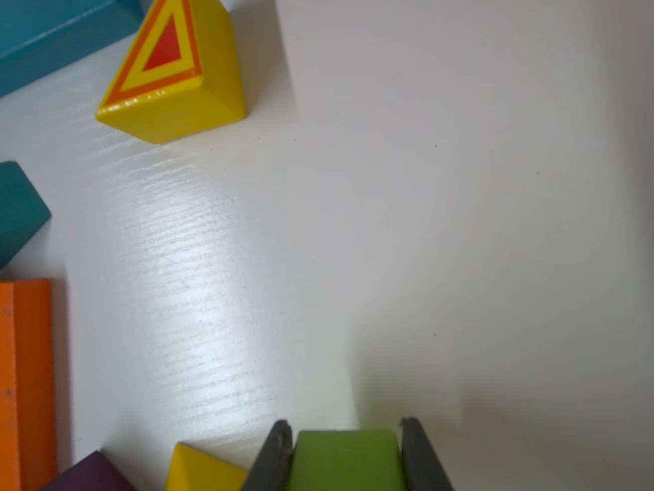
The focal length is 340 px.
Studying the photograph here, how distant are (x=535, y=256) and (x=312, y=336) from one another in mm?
82

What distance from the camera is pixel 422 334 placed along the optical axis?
0.386ft

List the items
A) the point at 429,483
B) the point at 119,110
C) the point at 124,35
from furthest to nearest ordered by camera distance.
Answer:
the point at 124,35, the point at 119,110, the point at 429,483

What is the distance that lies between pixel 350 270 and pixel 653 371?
106 mm

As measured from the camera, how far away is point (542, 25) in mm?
111

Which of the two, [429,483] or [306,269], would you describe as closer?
[429,483]

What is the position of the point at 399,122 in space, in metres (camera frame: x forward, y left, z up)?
(0.119, -0.026, 0.040)

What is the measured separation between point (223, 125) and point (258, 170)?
21mm

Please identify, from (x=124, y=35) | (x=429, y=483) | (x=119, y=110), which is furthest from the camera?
(x=124, y=35)

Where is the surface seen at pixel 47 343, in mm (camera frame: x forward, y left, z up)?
(141, 113, -37)

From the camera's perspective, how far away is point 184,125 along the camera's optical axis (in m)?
0.123

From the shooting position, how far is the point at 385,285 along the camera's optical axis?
0.120m

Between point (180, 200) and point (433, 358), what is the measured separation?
11.0cm

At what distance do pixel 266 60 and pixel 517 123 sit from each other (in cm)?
9.2

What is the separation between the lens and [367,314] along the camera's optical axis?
0.396 ft

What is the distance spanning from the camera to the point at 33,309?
5.40 inches

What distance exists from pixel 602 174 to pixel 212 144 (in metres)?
0.138

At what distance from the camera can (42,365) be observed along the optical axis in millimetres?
139

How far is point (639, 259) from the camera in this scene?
106mm

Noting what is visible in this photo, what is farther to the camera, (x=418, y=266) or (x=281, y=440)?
(x=418, y=266)

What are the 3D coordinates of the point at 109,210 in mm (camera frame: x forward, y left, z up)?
(138, 86, 13)

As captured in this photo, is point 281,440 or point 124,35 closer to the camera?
point 281,440

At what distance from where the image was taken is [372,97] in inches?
4.73
